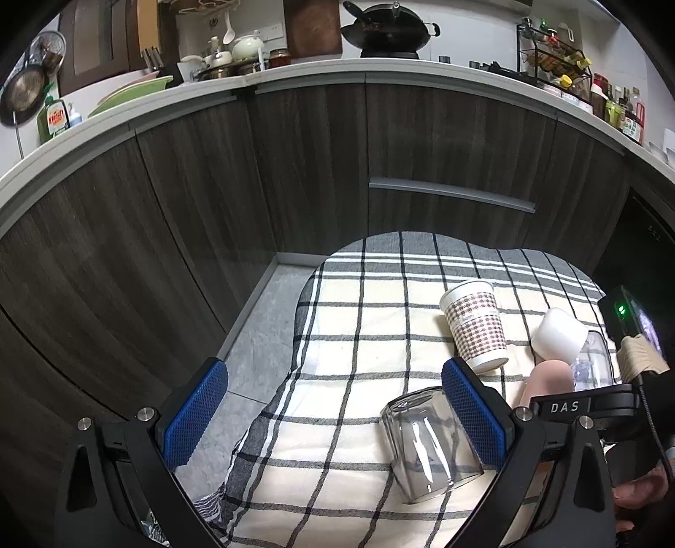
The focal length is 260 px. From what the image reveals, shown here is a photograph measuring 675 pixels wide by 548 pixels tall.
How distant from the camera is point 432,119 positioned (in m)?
0.594

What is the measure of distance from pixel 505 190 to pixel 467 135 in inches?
9.01

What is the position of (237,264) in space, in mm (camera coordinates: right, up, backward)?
(-328, 73, -830)

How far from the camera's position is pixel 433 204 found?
0.790 m

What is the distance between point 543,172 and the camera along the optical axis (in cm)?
57.3

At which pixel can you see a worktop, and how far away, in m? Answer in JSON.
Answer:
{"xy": [295, 76], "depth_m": 0.576}

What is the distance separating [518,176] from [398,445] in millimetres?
849

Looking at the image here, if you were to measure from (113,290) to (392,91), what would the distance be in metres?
0.836

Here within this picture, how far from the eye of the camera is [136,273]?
427 mm

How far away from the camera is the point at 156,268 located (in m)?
0.483

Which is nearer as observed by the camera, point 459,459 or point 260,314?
point 459,459

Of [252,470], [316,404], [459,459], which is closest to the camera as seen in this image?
[459,459]

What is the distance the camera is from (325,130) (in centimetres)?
69.8

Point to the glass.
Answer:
(426, 447)

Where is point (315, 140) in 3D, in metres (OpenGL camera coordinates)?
(-0.060, 0.463, -0.730)

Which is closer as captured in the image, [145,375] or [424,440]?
[424,440]

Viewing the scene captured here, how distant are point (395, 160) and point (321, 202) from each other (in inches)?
12.04

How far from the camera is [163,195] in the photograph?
1.525ft

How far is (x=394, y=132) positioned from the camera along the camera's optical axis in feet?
2.156
